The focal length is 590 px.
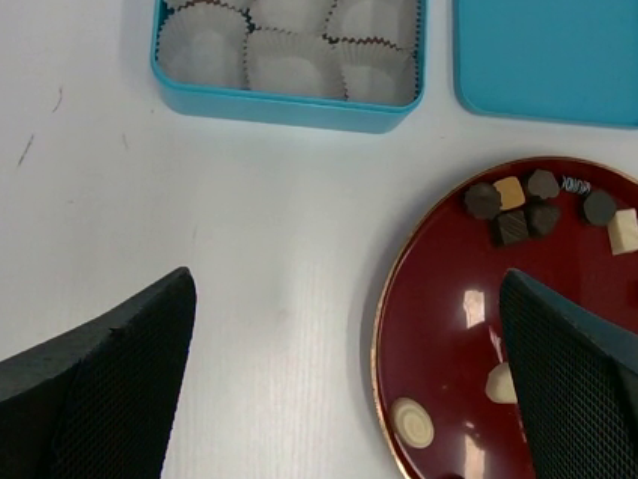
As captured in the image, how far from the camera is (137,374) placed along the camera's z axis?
4.56 inches

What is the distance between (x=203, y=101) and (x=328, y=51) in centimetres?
9.9

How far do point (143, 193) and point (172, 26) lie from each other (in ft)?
0.390

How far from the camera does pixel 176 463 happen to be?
1.359 ft

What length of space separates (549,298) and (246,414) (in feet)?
1.102

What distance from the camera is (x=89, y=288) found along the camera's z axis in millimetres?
416

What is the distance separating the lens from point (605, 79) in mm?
486

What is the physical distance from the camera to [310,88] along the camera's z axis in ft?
1.457

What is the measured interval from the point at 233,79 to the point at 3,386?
1.227 feet

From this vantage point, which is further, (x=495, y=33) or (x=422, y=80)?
(x=495, y=33)

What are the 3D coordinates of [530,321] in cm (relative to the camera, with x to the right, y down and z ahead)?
(4.6, 1.8, 12.6)

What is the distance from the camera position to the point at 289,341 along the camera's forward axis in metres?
0.431

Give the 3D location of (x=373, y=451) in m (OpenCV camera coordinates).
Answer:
(0.040, 0.153, 0.433)

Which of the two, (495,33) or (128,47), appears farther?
(495,33)

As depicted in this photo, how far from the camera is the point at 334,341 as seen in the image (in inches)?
17.17

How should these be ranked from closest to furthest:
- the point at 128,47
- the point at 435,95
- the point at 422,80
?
the point at 422,80 < the point at 128,47 < the point at 435,95

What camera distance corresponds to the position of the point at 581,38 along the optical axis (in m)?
0.487

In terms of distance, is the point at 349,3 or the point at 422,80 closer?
the point at 422,80

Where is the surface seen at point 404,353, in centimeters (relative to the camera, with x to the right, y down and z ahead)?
(6.3, 8.3, 43.6)

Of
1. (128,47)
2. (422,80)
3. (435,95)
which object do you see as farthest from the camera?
(435,95)

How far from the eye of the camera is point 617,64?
0.489 metres

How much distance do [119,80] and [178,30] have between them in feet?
0.184

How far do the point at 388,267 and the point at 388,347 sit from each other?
0.059m
